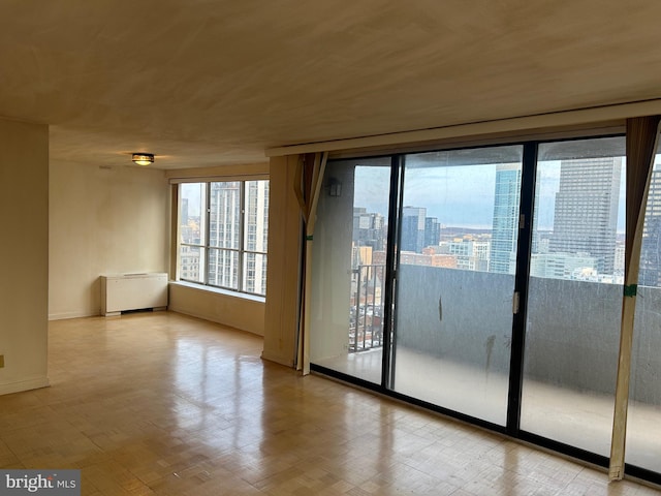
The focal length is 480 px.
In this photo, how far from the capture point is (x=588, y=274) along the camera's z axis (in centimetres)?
327

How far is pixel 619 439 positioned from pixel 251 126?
3.42 metres

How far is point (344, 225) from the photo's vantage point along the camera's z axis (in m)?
4.87

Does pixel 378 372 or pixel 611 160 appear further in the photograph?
pixel 378 372

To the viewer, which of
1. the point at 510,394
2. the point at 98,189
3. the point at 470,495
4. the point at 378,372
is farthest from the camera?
the point at 98,189

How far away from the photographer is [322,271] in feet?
16.7

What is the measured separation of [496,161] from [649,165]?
1.04m

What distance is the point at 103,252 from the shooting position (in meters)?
7.47

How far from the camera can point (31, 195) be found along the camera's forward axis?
4.14m

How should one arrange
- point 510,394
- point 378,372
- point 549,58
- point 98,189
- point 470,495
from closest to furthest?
point 549,58 < point 470,495 < point 510,394 < point 378,372 < point 98,189

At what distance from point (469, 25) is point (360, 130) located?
2203 mm

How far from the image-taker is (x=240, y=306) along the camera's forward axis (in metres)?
6.78

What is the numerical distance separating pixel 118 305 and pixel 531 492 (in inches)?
252

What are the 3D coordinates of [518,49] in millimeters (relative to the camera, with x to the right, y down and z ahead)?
(789, -832, 2006)

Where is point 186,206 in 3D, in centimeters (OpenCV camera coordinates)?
(-242, -70, 805)

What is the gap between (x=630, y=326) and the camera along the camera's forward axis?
298 cm

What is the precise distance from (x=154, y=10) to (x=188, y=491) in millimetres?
2473

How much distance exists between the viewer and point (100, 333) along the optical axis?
6.34m

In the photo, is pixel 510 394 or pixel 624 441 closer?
pixel 624 441

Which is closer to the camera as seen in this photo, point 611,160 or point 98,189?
point 611,160

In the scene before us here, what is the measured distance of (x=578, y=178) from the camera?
10.8ft

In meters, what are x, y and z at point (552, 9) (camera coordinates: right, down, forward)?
(0.75, -0.81, 1.63)

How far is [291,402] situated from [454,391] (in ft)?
4.58
